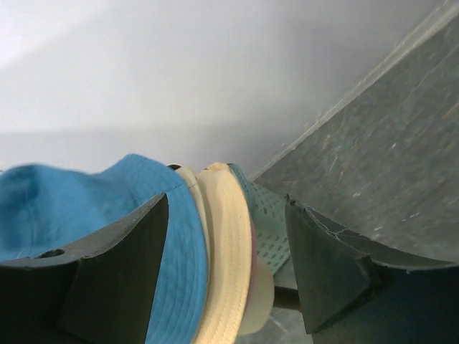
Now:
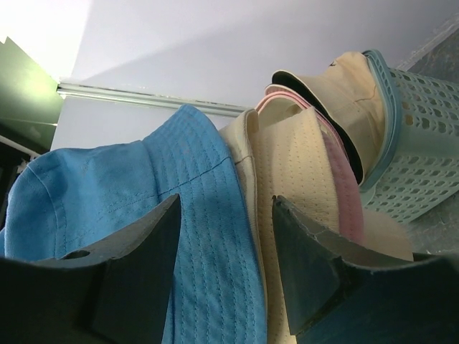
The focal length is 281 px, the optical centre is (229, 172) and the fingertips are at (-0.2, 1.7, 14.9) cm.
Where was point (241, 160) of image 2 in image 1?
[191, 186]
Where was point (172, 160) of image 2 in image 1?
[138, 183]
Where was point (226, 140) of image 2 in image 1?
[178, 175]
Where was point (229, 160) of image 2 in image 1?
[184, 185]
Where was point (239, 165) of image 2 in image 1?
[190, 189]
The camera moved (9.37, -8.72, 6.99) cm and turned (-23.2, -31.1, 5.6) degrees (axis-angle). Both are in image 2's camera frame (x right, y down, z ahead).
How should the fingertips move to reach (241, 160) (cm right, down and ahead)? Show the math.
In image 1: (191, 186)
Lens distortion: small
Corrected for the turn = (191, 186) rotated by (23.2, 31.1, -5.6) degrees = (351, 57)
Shift in x = 351 - 241 = 110 px
Pixels from centre = 351 - 229 = 122 px
Depth = (focal length × move right - pixels from centre × move ahead) / shift = (281 × 9.37 - 122 × 6.99) / 110 = (2632.97 - 852.78) / 110 = 1780.19 / 110 = 16.2 cm
Right of the camera = (x - centre x) × depth / focal length = (241 - 229) × 16.2 / 281 = 0.7 cm
Down from the camera = (y - centre y) × depth / focal length = (160 - 172) × 16.2 / 281 = -0.7 cm
From the fingertips = (right, down, depth) - fingertips = (0.7, -0.7, 16.2) - (-0.2, 1.7, 14.9) = (0.9, -2.4, 1.3) cm
Would closing now pinch that exact spot? no
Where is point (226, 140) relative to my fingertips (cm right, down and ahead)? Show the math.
In image 1: (178, 175)
Lens distortion: small
Corrected for the turn = (178, 175) rotated by (23.2, 31.1, -5.6) degrees = (335, 46)
Shift in x = 335 - 226 = 109 px
Pixels from centre = 335 - 229 = 106 px
Depth = (focal length × move right - pixels from centre × move ahead) / shift = (281 × 9.37 - 106 × 6.99) / 109 = (2632.97 - 740.94) / 109 = 1892.03 / 109 = 17.4 cm
Right of the camera = (x - centre x) × depth / focal length = (226 - 229) × 17.4 / 281 = -0.2 cm
Down from the camera = (y - centre y) × depth / focal length = (140 - 172) × 17.4 / 281 = -2.0 cm
From the fingertips = (right, down, depth) - fingertips = (-0.2, -2.0, 17.4) - (-0.2, 1.7, 14.9) = (0.0, -3.7, 2.5) cm
Would closing now pinch that exact spot? no
